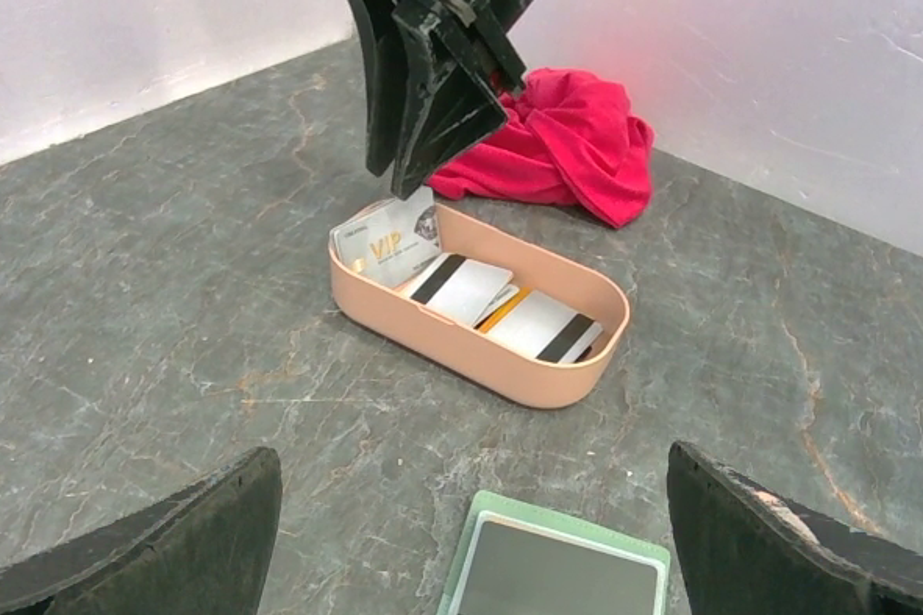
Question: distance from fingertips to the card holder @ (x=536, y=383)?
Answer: Approx. 24 cm.

